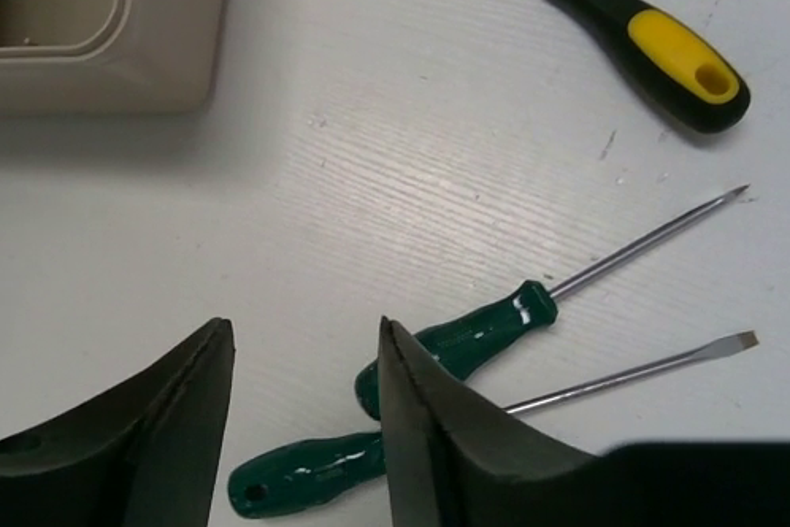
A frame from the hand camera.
Q: What's the sideways correction so the jaws line up with the pointed screwdriver at <457, 343> (mm)?
A: right: 63 mm
Q: from the fingertips, is the flat-bladed screwdriver at <299, 475> under 400 mm away
(yes/no)
A: yes
Q: How far in the gripper's pointing direction does the pointed screwdriver at <457, 343> lie beyond the fingertips (mm)?
A: about 67 mm
